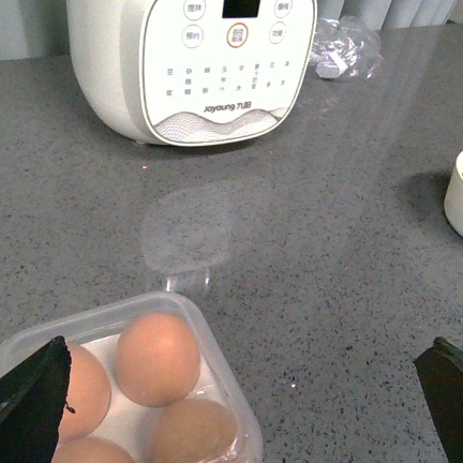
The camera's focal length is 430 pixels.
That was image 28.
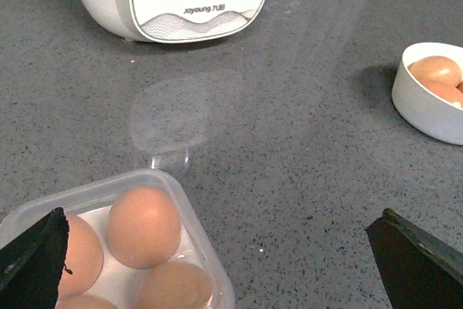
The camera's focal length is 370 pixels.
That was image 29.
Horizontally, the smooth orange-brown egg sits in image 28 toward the left.
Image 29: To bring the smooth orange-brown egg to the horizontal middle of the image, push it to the right.
